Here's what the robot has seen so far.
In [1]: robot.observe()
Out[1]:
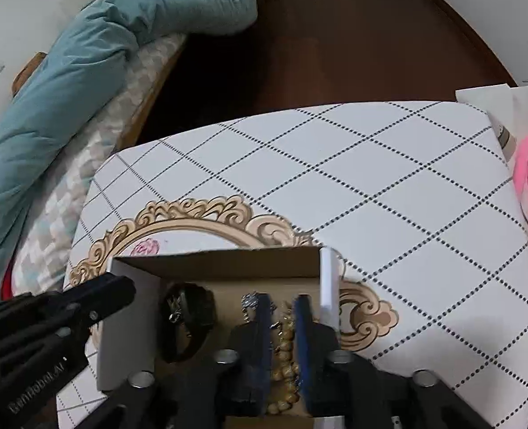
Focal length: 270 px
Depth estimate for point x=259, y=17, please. About 136.8 centimetres.
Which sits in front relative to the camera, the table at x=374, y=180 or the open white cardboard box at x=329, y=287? The closer one is the open white cardboard box.
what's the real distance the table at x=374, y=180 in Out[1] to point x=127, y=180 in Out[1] Approximately 31.7 centimetres.
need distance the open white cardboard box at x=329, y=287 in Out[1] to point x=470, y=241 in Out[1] About 13.8 centimetres.
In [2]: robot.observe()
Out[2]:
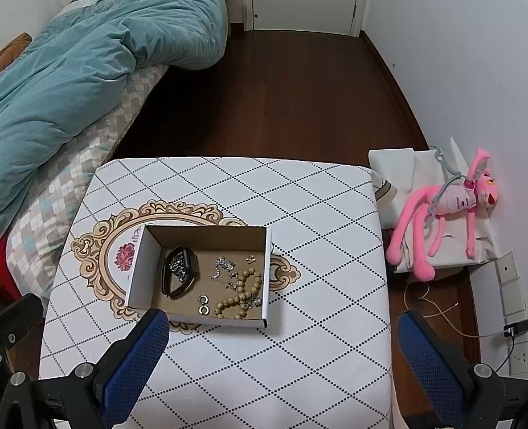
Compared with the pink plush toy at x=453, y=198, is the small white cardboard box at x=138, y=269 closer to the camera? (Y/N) Y.
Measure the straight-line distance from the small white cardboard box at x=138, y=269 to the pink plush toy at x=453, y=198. It comes to 80.0 centimetres.
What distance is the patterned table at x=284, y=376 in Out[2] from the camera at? The depth is 31.5 centimetres.
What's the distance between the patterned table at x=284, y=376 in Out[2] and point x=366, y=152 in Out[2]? ~105.3 centimetres
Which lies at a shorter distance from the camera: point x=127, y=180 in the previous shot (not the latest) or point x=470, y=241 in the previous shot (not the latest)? Point x=470, y=241 in the previous shot (not the latest) is nearer the lens.
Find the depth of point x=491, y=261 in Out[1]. It's about 16.2 centimetres away.
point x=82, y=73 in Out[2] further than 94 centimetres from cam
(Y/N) N.
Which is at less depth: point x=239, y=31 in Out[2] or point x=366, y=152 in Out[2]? Point x=366, y=152 in Out[2].
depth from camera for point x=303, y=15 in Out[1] Estimated at 123.1 centimetres.
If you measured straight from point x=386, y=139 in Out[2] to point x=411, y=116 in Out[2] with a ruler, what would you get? approx 20.5 centimetres
